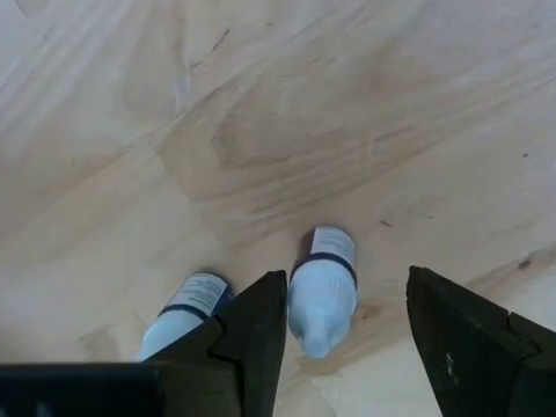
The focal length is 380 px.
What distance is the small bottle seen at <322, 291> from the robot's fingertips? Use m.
0.019 m
